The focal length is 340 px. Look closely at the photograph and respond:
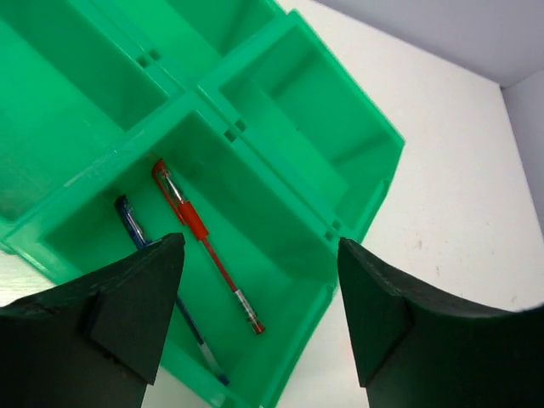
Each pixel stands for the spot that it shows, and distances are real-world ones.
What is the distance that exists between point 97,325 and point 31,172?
181 millimetres

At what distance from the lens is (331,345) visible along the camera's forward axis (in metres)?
0.285

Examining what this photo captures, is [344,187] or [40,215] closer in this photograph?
[40,215]

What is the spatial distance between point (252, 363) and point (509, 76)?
0.646 m

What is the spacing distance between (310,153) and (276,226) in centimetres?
12.0

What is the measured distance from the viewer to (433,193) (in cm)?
41.1

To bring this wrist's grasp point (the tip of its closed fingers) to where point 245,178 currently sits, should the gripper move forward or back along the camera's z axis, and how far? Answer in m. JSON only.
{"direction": "forward", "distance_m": 0.062}

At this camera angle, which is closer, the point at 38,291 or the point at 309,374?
the point at 38,291

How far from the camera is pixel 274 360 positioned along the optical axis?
0.716 feet

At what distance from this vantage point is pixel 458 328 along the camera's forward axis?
2.08 inches

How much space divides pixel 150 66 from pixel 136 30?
0.084ft

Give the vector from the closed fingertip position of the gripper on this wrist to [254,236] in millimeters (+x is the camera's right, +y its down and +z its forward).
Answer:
(-8, 7, 113)

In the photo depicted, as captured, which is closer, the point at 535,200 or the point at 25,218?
the point at 25,218

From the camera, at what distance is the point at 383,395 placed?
88 millimetres

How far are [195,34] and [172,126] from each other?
0.165 meters

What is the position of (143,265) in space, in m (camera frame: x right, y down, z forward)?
(-0.041, 0.019, 0.105)

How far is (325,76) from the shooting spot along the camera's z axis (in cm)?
26.8

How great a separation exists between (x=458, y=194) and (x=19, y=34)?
1.577 feet

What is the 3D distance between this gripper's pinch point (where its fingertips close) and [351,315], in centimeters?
5.0

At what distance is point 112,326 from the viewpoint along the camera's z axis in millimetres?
86

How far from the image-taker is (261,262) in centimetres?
27.2

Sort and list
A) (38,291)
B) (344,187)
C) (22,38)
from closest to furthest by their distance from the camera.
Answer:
(38,291) → (22,38) → (344,187)

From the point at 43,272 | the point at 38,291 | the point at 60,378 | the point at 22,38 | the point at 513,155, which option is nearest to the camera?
the point at 60,378

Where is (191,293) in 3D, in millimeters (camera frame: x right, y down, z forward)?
(-57, 62, 237)

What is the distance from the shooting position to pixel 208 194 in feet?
0.826

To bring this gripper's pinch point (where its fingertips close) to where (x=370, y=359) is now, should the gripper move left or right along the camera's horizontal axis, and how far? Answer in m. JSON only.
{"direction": "right", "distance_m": 0.036}

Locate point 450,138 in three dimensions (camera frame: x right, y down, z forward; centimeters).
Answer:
(25.1, -9.7, 46.5)
